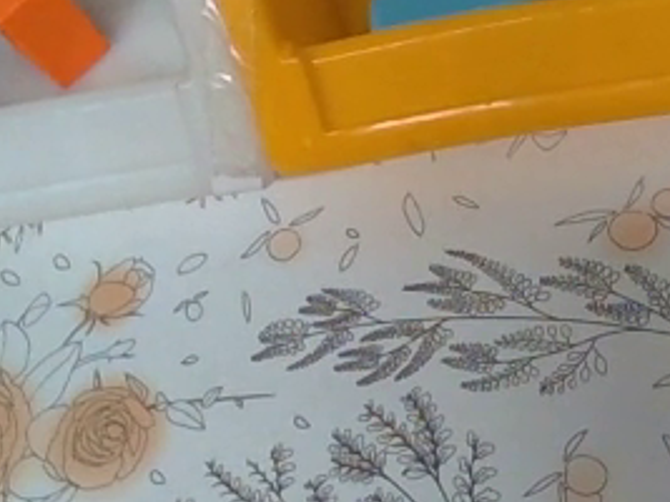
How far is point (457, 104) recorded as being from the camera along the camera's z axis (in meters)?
0.22

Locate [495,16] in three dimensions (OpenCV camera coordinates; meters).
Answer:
(0.035, -0.051, 0.211)

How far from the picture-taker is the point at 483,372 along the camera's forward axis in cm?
22.5

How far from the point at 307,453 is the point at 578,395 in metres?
0.07

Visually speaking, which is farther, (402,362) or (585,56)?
(402,362)

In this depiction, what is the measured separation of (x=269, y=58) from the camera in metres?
0.22

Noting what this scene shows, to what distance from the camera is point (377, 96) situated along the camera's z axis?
222 mm

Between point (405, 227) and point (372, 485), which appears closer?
point (372, 485)

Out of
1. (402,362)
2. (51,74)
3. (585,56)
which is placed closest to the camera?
(585,56)

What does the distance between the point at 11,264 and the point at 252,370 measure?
8.4cm

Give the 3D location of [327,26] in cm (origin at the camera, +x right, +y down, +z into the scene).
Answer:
(-0.1, -5.8, 26.0)

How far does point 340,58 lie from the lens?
0.723 feet

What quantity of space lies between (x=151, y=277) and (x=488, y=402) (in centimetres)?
10.0

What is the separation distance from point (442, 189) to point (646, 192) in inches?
2.04

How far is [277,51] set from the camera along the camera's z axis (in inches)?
8.73

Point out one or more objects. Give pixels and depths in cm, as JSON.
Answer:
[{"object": "yellow bin", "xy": [515, 66], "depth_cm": 21.2}]

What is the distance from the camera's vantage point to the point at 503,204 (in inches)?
9.58

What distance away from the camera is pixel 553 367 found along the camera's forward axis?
0.22 m
